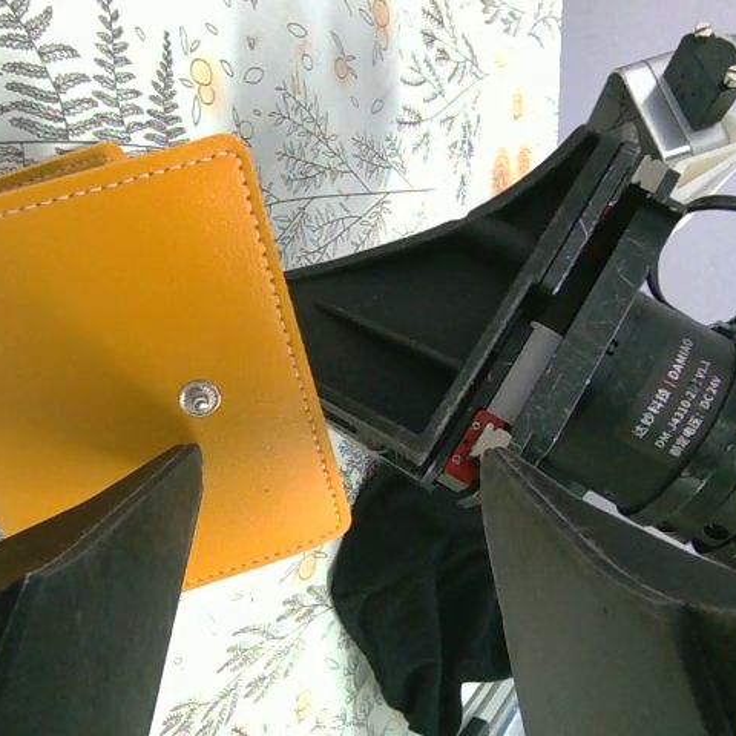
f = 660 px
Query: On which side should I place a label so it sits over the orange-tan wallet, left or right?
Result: left
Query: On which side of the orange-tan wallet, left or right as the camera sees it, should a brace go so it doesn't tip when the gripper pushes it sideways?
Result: left
